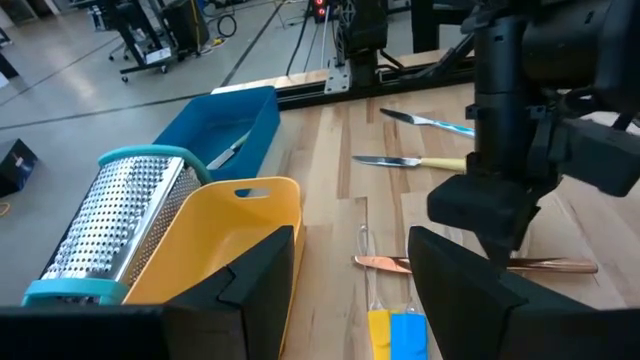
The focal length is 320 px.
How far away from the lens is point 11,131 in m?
3.272

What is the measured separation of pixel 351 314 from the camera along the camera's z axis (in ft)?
1.053

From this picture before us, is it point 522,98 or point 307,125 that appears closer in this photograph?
point 522,98

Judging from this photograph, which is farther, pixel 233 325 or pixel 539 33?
pixel 539 33

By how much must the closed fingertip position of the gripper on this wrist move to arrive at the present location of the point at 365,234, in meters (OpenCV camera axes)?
(0.041, 0.043, 0.283)

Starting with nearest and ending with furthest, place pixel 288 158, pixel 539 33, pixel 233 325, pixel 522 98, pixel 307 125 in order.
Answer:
1. pixel 233 325
2. pixel 539 33
3. pixel 522 98
4. pixel 288 158
5. pixel 307 125

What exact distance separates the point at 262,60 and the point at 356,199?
330.8 cm

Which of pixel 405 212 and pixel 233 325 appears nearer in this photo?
pixel 233 325

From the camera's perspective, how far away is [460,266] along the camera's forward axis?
0.075 m

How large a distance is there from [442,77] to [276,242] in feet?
1.997

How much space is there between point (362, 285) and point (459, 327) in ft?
0.911

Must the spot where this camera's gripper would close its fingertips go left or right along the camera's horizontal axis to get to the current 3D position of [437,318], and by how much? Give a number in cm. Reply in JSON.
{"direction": "right", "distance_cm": 2.0}

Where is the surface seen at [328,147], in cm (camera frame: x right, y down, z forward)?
(0.9, -6.0, 54.6)

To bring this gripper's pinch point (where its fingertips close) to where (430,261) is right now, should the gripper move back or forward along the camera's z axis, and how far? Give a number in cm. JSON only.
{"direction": "back", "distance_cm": 2.1}

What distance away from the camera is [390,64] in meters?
0.689

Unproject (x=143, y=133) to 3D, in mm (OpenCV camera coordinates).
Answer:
(-1464, -403, 2626)

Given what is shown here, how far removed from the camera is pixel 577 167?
22.0 centimetres

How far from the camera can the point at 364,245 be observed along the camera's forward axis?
381 mm

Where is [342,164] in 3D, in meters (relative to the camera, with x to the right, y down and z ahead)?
(0.030, -0.029, 0.503)

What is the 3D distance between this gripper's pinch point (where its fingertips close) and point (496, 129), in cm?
18.7

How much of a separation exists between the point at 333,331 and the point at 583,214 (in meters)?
0.296

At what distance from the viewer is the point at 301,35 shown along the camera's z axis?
3526 mm

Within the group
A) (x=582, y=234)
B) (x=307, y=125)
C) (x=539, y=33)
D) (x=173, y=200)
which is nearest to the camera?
(x=539, y=33)

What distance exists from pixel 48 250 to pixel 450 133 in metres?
2.209

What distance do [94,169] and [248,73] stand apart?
5.280ft

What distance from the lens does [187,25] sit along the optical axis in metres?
3.713

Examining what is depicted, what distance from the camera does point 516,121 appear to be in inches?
9.10
